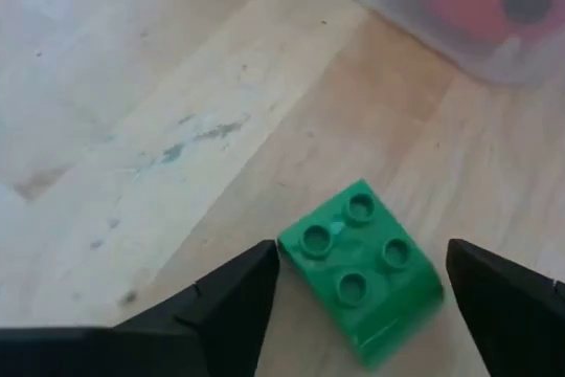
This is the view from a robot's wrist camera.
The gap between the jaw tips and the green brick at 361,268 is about 1.9 cm.
